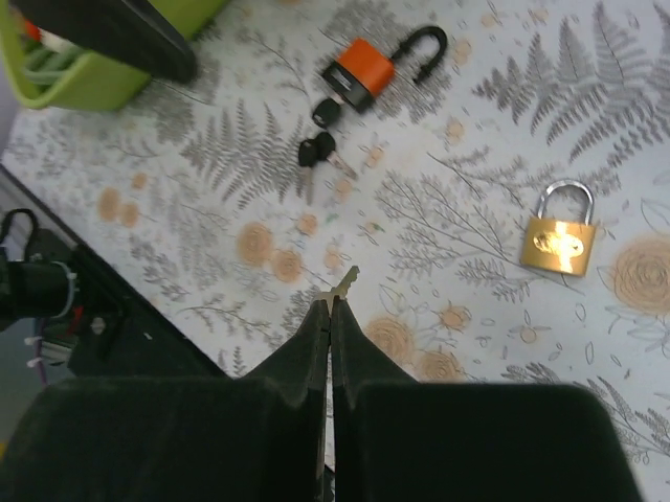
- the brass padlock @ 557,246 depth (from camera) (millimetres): 248
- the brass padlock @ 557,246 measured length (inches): 2.3
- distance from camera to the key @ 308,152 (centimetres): 33.7
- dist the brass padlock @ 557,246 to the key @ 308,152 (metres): 0.197
